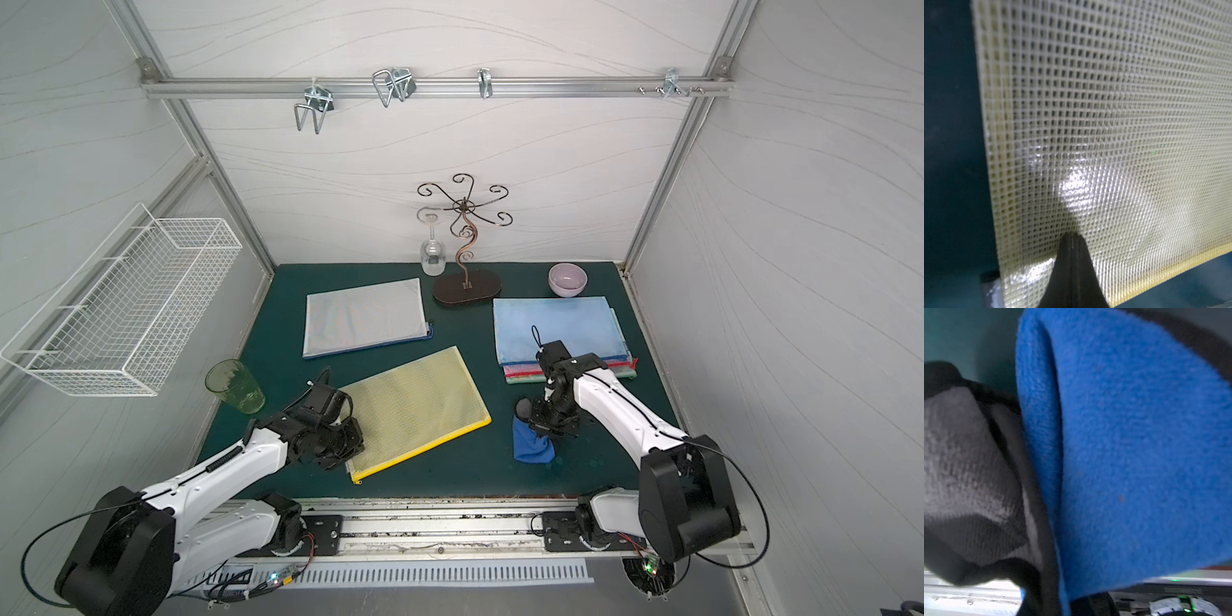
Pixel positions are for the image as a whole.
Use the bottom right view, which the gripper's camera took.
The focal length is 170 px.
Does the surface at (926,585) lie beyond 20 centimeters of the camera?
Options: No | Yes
Yes
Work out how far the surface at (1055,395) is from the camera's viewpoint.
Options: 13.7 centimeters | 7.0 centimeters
7.0 centimeters
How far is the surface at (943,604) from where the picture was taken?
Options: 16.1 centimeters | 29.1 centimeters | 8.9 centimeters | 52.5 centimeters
29.1 centimeters
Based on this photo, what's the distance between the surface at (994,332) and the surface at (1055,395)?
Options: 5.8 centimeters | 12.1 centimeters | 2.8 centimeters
5.8 centimeters
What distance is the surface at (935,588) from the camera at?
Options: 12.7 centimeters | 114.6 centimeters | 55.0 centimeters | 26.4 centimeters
26.4 centimeters
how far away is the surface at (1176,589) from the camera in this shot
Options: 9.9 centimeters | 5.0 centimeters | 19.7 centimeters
19.7 centimeters
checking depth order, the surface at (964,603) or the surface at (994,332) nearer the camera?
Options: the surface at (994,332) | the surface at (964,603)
the surface at (994,332)
